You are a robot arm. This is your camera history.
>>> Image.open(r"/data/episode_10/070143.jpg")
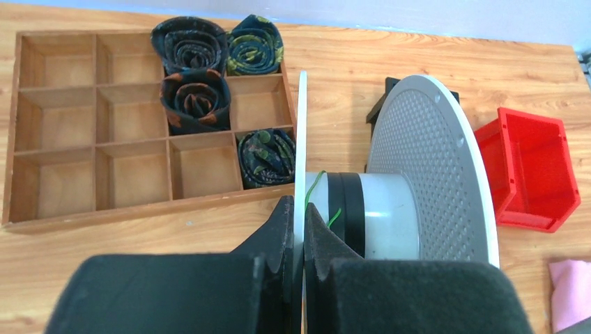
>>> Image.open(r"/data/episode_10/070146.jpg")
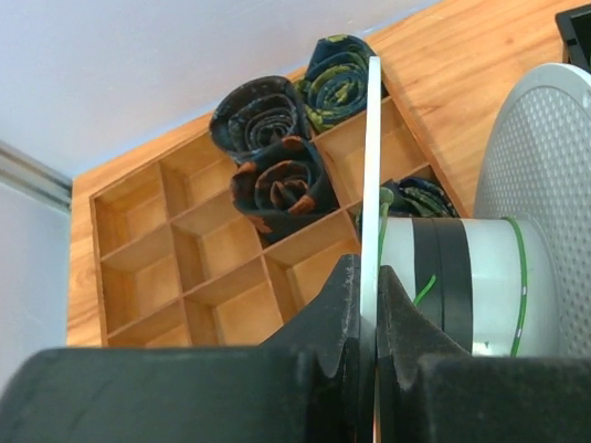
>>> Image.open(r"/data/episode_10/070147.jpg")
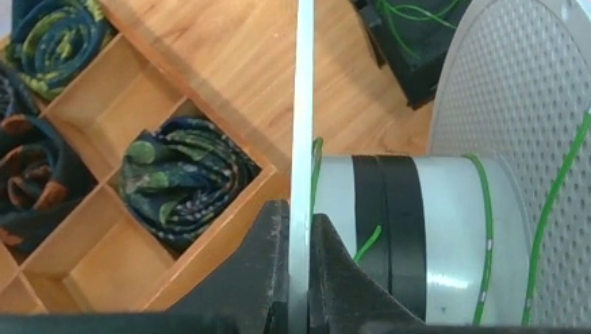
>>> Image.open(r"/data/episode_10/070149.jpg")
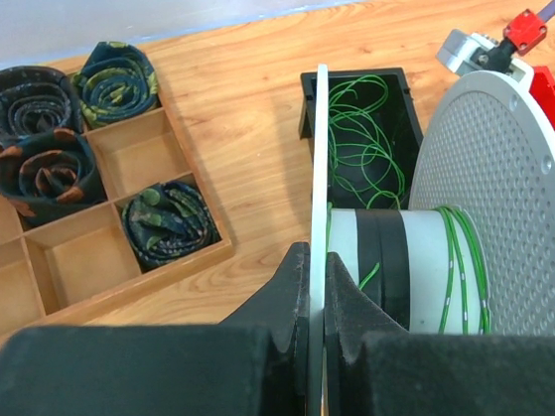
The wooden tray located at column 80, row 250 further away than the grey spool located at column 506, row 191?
yes
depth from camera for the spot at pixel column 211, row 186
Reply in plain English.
The z-distance from the camera to the spot at pixel column 211, row 186 is 50.0cm.
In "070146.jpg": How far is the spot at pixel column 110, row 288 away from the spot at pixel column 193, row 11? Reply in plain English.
From the spot at pixel column 110, row 288 to the spot at pixel column 193, row 11 it is 29.1cm.
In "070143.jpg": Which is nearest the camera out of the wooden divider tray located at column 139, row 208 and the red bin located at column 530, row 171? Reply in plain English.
Looking at the wooden divider tray located at column 139, row 208 and the red bin located at column 530, row 171, what sits nearer the lens is the wooden divider tray.
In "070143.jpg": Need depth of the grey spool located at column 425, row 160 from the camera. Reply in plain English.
Looking through the camera, the grey spool located at column 425, row 160 is about 14.4cm away.
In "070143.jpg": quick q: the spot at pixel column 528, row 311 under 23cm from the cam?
no
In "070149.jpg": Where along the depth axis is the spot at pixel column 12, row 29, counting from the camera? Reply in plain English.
The distance between the lens and the spot at pixel column 12, row 29 is 51.2cm.
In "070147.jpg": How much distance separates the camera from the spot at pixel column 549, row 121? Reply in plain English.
The scene depth at the spot at pixel column 549, row 121 is 14.2cm.
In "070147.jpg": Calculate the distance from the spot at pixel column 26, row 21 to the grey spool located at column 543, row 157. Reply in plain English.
The actual distance between the spot at pixel column 26, row 21 and the grey spool located at column 543, row 157 is close to 43.9cm.
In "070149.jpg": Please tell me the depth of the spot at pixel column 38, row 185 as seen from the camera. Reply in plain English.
Looking through the camera, the spot at pixel column 38, row 185 is about 43.8cm away.
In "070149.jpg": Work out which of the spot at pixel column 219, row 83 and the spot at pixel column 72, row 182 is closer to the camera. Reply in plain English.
Of the spot at pixel column 72, row 182 and the spot at pixel column 219, row 83, the one nearer the lens is the spot at pixel column 72, row 182.
